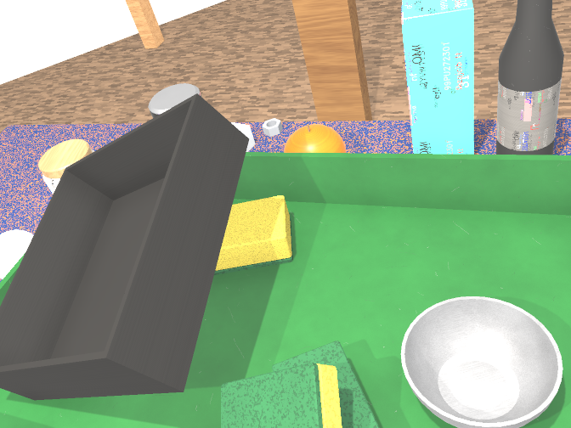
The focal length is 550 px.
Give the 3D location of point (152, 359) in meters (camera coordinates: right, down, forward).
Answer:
(-0.098, 0.107, 0.403)

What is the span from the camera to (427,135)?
0.68m

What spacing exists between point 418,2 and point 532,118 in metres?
0.17

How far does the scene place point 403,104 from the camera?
2.29 meters

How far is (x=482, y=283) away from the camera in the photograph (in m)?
0.55

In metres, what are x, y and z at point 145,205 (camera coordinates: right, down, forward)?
(-0.158, -0.010, 0.622)

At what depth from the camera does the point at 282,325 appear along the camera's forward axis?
56.3 cm

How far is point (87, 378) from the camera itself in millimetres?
435

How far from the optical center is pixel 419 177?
61.4 cm

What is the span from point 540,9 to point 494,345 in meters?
0.31

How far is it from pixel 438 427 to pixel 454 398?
0.091 ft

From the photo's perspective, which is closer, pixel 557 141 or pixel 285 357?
pixel 285 357

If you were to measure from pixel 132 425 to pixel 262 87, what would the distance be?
2.30 m

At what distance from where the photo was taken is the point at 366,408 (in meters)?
0.44

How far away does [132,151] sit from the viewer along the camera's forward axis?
594mm

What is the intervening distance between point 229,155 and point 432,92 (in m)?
0.26

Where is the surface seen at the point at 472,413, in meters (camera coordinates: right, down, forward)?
(0.149, 0.161, 0.452)

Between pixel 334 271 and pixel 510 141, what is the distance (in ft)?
0.79

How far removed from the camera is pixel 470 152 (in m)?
0.69
